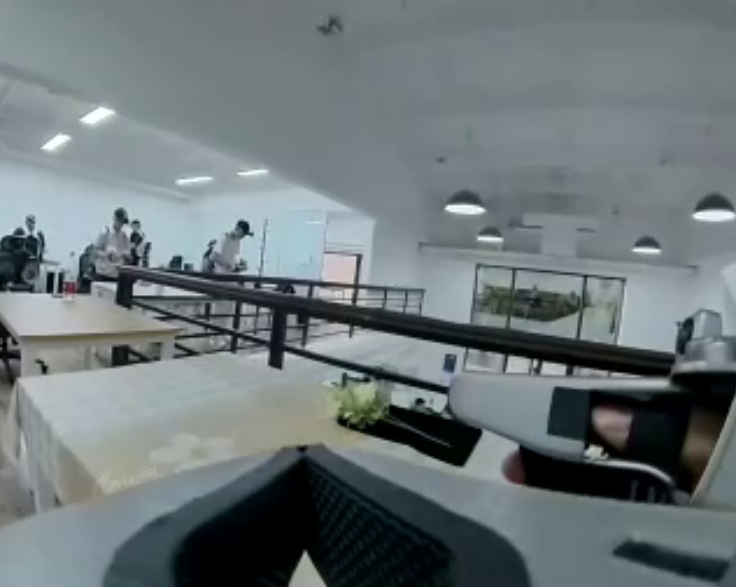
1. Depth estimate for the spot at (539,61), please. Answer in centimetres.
About 334.8 cm.
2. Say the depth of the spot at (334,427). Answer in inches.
About 33.5 in.
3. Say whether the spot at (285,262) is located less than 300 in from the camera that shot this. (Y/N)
Y.
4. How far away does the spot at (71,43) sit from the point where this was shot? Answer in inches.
About 54.7 in.
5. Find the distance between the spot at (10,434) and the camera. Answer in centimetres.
About 60.9 cm.
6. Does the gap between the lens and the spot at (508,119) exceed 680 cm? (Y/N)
N.
